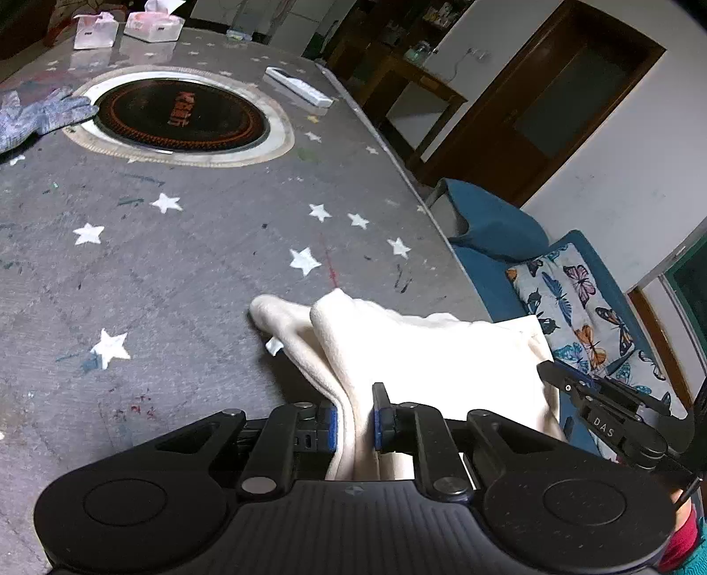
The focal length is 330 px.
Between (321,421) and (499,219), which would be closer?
(321,421)

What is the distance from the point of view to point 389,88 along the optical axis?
275.2cm

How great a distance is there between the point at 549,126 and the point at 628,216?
2.813ft

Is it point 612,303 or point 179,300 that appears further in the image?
point 612,303

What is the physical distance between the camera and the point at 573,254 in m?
1.335

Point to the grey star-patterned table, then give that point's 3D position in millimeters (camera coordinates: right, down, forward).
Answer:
(176, 266), at (-116, -16, 194)

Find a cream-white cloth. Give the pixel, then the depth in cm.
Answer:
(424, 354), 20.7 cm

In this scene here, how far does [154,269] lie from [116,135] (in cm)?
18.9

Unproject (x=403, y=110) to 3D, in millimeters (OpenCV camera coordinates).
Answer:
(451, -1618, 2656)

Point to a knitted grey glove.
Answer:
(35,117)

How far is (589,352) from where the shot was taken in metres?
1.147

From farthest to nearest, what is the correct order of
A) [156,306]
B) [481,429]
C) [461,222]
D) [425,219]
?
[461,222] > [425,219] > [156,306] > [481,429]

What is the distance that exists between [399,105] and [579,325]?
246.5 centimetres

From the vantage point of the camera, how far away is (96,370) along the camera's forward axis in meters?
0.127

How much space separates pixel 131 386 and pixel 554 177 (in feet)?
6.748

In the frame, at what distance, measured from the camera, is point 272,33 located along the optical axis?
3.241m

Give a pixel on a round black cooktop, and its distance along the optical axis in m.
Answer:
(181, 117), 0.313 m

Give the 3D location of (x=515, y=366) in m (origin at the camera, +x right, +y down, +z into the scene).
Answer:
(0.142, 0.067, 0.255)

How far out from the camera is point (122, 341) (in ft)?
0.478

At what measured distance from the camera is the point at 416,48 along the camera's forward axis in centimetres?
221.7

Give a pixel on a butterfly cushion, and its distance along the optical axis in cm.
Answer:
[575, 301], 122.2 cm

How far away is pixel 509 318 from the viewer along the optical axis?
1.093m
